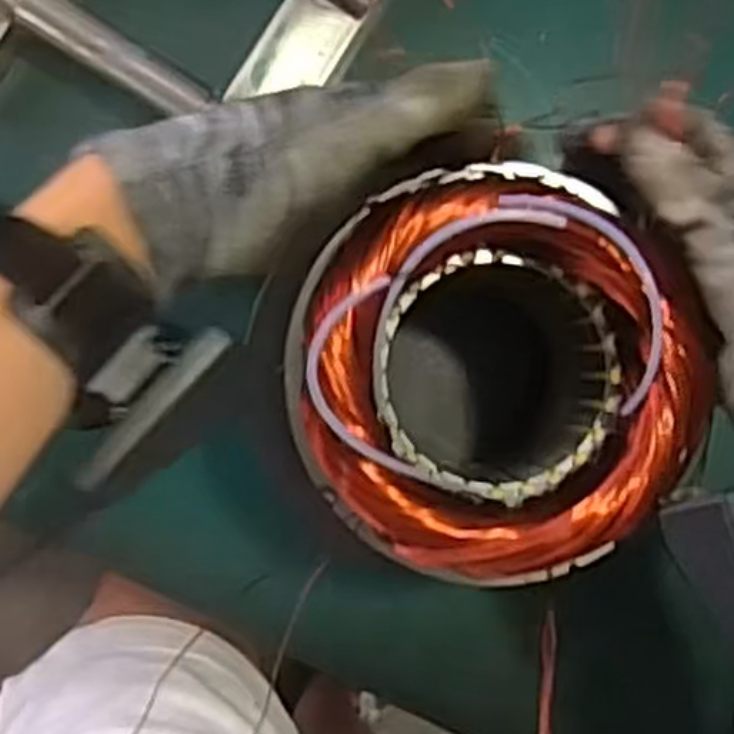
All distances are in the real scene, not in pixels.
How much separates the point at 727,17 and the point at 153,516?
401mm

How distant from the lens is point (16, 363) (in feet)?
1.016

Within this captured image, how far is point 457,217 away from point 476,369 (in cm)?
17.7

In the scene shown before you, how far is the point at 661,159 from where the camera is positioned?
0.386 m

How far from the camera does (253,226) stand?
34.9 cm

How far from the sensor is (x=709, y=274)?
366 mm

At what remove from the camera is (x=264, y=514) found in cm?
58.7

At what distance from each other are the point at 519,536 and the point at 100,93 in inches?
12.53

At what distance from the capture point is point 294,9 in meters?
0.535

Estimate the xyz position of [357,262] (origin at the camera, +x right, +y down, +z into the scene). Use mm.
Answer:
(-3, -36, 375)

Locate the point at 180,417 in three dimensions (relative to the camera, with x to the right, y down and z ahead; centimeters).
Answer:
(-9.7, 2.6, 57.3)

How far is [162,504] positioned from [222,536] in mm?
36

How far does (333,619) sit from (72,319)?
31.9cm

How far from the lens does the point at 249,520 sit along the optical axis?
58.7 centimetres

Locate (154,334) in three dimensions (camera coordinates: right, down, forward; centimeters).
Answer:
(-6.6, -1.0, 34.5)

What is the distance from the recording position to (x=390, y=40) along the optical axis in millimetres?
561

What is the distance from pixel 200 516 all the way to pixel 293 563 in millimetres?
56

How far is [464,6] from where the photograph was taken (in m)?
0.567
